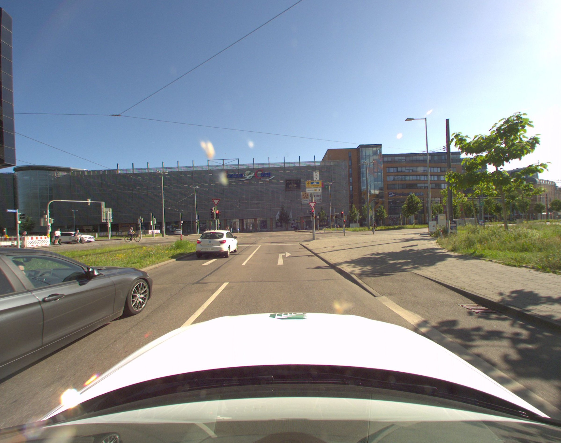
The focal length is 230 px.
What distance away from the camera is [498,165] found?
11.4 metres

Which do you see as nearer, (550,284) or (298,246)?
(550,284)

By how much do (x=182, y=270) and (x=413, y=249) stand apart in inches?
420

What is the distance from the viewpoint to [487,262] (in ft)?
23.4

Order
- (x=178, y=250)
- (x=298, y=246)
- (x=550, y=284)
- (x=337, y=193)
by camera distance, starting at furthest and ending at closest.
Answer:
1. (x=337, y=193)
2. (x=298, y=246)
3. (x=178, y=250)
4. (x=550, y=284)

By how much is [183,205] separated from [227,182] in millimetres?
17251

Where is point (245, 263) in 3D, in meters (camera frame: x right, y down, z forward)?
(-1.57, 1.82, 10.05)

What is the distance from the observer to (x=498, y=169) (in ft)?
37.8

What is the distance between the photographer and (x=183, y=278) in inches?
282

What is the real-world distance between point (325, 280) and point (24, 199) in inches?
4580

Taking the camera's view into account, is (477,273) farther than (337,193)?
No

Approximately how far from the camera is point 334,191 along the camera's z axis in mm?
78487

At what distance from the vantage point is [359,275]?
6.73m

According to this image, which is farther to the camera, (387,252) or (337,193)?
(337,193)

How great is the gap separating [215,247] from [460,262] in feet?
32.7

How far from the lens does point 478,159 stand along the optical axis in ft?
42.4

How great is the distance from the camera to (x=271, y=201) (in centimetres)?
7890

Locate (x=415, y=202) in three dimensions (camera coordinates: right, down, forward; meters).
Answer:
(25.29, -3.50, 42.14)

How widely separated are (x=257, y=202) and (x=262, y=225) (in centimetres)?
781

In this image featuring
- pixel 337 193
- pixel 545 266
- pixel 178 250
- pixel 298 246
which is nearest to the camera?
pixel 545 266

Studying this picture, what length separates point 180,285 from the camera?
642 cm

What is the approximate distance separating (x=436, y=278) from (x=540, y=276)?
6.94ft

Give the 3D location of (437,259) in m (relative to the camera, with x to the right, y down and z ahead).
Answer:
(5.77, 1.36, 8.23)
